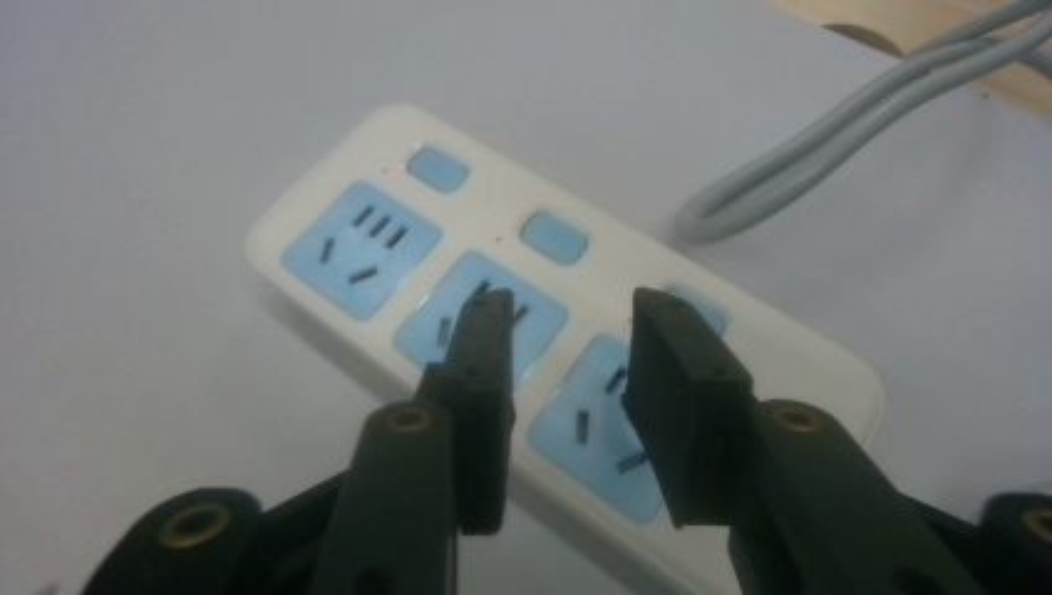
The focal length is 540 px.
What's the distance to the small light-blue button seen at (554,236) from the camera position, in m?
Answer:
Somewhere near 0.149 m.
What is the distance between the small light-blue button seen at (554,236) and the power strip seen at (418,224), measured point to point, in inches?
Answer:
About 1.5 in, straight-line.
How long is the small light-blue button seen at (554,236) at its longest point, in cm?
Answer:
Roughly 1.8 cm.
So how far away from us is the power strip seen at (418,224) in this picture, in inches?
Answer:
Close to 6.0 in.
